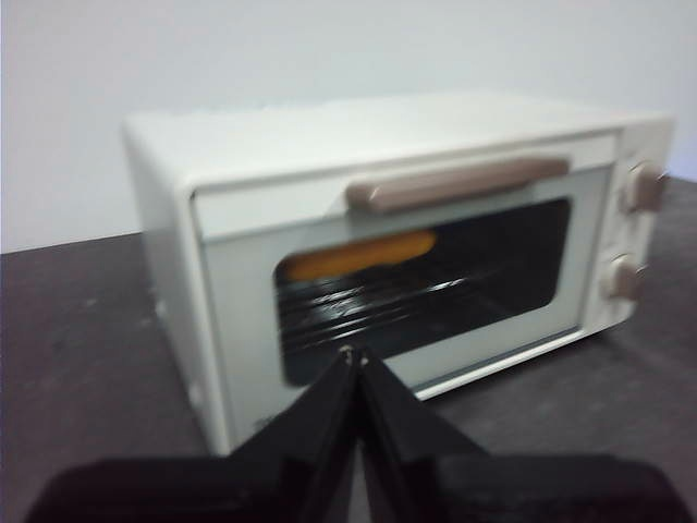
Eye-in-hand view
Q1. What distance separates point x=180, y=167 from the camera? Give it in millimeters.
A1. 231mm

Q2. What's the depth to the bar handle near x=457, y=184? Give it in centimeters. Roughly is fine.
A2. 25cm

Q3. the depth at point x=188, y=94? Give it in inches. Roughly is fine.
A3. 26in

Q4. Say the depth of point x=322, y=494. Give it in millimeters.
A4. 80mm

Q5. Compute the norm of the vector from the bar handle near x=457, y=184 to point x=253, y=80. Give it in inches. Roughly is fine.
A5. 21in

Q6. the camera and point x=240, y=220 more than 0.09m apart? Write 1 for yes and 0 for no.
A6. 1

